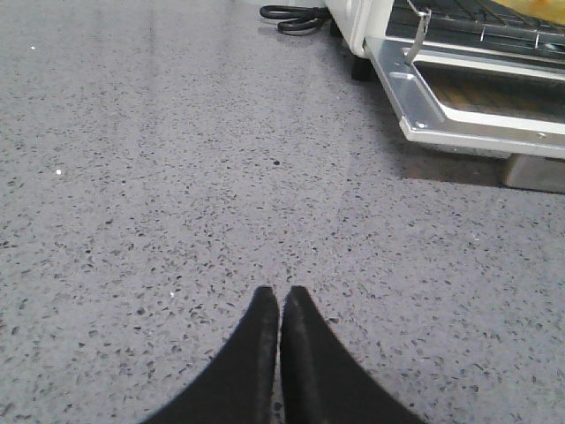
From the look of it, the bread is 0.33 meters from the camera.
With respect to the fingers, the bread is located on the right.
The up/down move of the end effector in its own frame that lines it up with the bread is 0.08 meters up.
